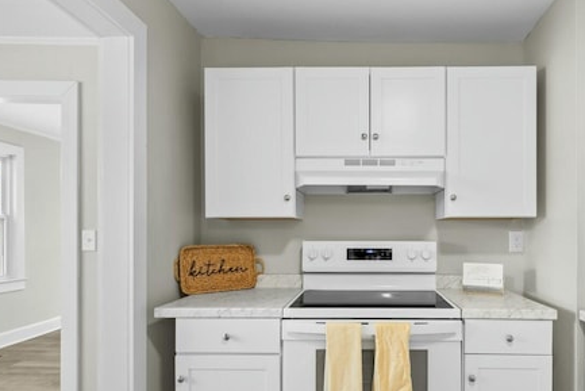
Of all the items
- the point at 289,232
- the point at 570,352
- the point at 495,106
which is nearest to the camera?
the point at 570,352

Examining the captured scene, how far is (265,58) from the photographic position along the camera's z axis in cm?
280

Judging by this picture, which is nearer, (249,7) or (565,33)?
(565,33)

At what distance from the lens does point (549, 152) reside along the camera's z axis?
219 cm

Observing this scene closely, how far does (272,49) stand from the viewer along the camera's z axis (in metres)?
2.80

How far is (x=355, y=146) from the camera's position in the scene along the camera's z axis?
237 centimetres

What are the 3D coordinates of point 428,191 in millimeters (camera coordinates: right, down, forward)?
(768, -23, 2524)

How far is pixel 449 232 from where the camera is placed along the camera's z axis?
2.61 metres

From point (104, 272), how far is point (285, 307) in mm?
755

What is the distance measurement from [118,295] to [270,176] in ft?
2.98

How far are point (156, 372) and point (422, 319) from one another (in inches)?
49.0

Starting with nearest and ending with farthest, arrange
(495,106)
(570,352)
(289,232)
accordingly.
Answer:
(570,352) → (495,106) → (289,232)

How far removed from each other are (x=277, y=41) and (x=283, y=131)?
2.27 feet

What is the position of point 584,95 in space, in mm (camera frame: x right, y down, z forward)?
(1249, -430, 1875)

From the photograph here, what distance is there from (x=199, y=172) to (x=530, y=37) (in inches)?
79.5

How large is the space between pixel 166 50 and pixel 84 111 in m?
0.89

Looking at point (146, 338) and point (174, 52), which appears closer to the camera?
point (146, 338)

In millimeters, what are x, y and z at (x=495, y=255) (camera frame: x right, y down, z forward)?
(1183, 345, 2552)

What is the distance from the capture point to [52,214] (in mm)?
5922

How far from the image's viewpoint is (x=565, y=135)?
1987 millimetres

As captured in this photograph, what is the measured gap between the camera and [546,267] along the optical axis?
216 centimetres

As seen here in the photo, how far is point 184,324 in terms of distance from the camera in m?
2.03

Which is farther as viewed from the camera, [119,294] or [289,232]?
[289,232]
